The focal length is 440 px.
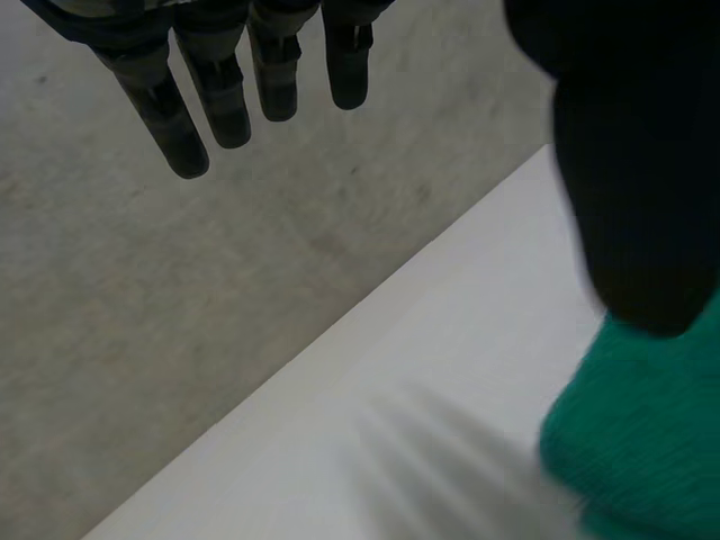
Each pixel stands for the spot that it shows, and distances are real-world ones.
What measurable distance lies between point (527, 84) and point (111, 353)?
2.608 ft

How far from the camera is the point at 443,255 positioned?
0.625 m

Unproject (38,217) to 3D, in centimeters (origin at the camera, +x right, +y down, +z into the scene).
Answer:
(-40.6, -7.1, 55.1)

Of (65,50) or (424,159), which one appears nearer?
(65,50)

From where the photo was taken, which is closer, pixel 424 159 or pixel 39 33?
pixel 39 33

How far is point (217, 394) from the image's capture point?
63.5 centimetres

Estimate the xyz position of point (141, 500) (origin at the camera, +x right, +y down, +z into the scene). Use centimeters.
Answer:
(-28.4, 29.2, 56.5)

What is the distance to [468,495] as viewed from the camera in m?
0.250

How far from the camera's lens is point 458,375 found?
0.354 metres

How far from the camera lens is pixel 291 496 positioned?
35.6cm

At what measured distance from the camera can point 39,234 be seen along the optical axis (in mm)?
552

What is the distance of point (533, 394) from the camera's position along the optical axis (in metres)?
0.284

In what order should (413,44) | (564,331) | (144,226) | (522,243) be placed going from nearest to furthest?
(564,331) → (522,243) → (144,226) → (413,44)

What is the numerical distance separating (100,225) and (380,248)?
0.396m

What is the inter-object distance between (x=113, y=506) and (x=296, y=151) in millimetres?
558

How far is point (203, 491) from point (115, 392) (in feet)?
0.708

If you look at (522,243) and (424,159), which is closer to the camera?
(522,243)

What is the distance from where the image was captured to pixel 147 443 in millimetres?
607

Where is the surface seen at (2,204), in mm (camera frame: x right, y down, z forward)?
(-440, -86, 538)

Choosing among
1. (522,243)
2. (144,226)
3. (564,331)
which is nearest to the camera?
(564,331)

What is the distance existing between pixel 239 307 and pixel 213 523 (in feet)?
0.999

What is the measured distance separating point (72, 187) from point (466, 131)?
594 millimetres

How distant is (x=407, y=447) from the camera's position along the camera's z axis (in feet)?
1.046
